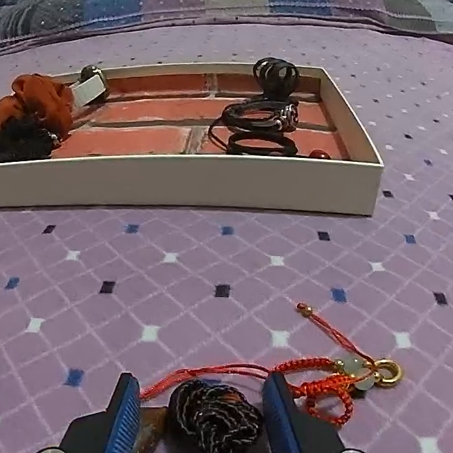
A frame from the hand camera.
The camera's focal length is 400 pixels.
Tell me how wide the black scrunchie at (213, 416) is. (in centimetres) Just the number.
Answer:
3.0
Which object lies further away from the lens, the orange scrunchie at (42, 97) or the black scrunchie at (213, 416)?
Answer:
orange scrunchie
